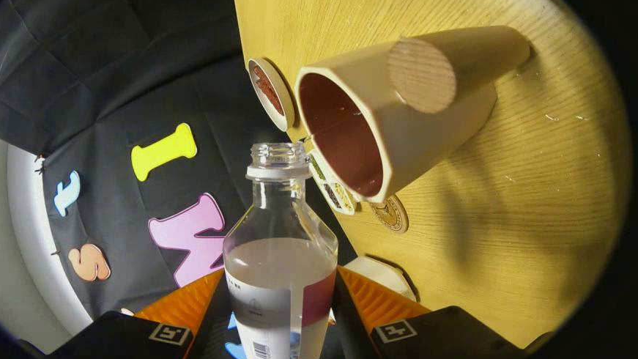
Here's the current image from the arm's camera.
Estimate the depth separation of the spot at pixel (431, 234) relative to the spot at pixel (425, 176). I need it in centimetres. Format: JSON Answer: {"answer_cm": 4.3}
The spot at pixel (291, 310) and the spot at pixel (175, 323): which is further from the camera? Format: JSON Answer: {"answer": "spot at pixel (291, 310)"}
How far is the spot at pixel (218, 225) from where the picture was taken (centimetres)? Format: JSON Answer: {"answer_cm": 72.6}
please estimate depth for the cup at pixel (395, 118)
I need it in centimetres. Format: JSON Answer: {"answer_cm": 8.3}
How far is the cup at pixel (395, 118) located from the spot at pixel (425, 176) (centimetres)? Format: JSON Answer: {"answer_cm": 19.2}
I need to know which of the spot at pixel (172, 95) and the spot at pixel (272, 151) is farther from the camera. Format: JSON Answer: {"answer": "spot at pixel (172, 95)"}
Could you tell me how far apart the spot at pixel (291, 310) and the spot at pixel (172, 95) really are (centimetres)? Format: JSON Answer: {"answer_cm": 108.1}
